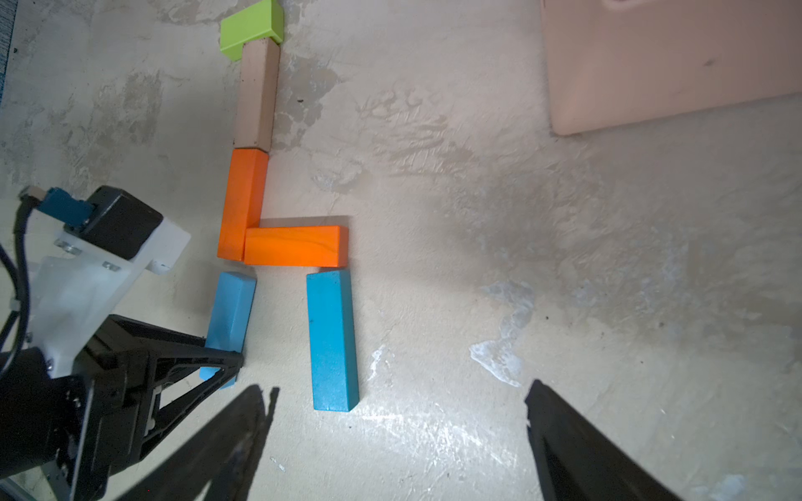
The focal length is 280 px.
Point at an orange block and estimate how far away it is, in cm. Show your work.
Position in the image: (249, 160)
Opposite edges: (225, 201), (261, 207)
Size in pixels = sqrt((261 - 225)^2 + (207 - 201)^2) = 36 px
Physical size ≈ 3.1 cm
Depth = focal length * physical size / size in pixels = 280 * 3.1 / 36 = 24.1 cm
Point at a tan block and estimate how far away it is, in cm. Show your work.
Position in the image: (260, 51)
Opposite edges: (252, 147), (262, 39)
Size in pixels = sqrt((262 - 252)^2 + (147 - 39)^2) = 108 px
Physical size ≈ 9.3 cm
Depth = focal length * physical size / size in pixels = 280 * 9.3 / 108 = 24.1 cm
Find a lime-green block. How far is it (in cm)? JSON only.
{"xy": [257, 21], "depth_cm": 25.1}
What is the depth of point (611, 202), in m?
0.160
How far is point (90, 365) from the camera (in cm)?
14.8
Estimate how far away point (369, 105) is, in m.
0.221
